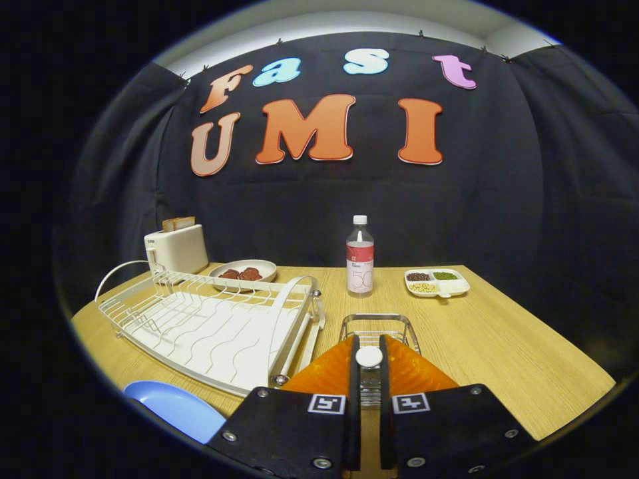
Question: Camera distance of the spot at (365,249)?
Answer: Approx. 16.5 in

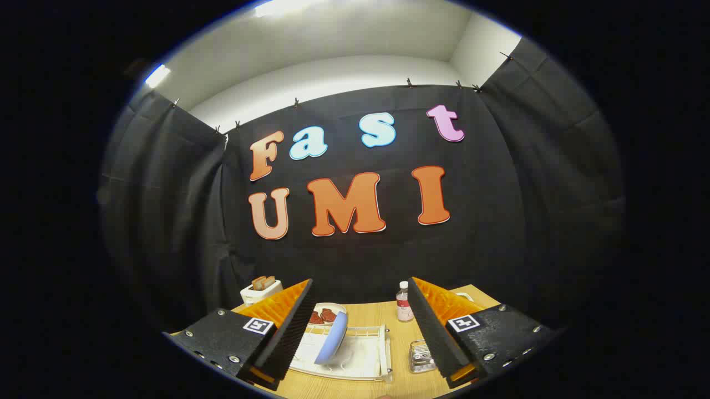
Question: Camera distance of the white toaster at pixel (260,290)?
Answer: Approx. 21.7 in

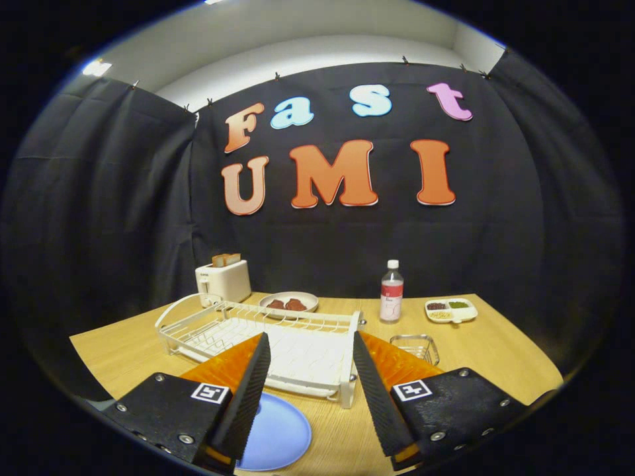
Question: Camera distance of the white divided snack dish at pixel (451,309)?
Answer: Approx. 20.1 in

